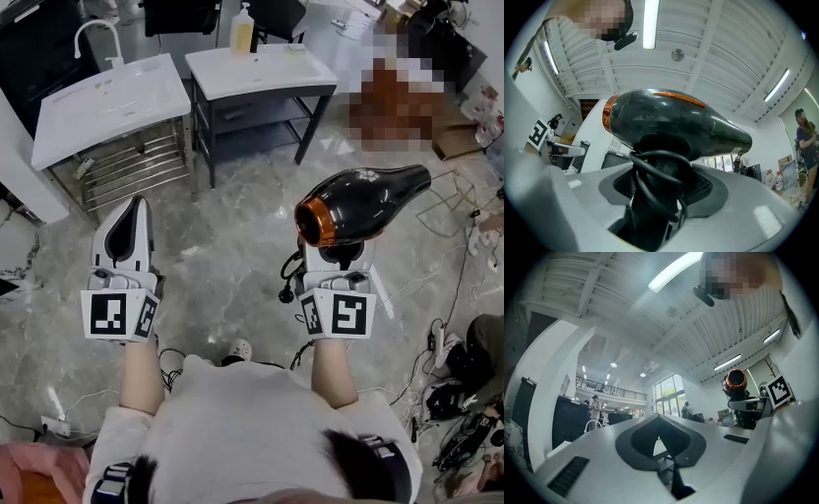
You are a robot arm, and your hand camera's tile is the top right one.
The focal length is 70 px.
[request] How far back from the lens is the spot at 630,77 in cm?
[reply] 151 cm.
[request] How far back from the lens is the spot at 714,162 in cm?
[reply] 485 cm.
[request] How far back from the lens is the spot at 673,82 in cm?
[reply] 157 cm.
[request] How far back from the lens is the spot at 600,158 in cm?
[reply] 106 cm.
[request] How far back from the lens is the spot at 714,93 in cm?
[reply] 158 cm.
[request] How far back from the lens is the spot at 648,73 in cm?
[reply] 143 cm.
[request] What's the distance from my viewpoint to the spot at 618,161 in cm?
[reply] 117 cm.
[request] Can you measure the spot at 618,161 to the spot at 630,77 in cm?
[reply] 184 cm.
